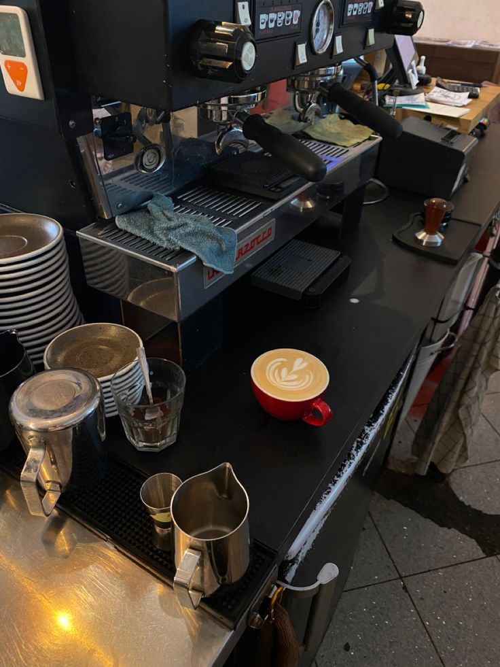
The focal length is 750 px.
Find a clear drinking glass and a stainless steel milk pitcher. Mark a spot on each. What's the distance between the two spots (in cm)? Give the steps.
Clear drinking glass: at (156, 415), depth ~ 85.4 cm
Stainless steel milk pitcher: at (59, 435), depth ~ 74.7 cm
Offset across the image ~ 8.4 cm
Depth offset = 85.4 - 74.7 = 10.7 cm
Distance = sqrt(offset across the image**2 + depth offset**2) = sqrt(8.4**2 + 10.7**2) = 13.6 cm
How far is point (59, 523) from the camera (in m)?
0.798
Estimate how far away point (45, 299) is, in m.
0.916
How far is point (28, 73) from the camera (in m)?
0.796
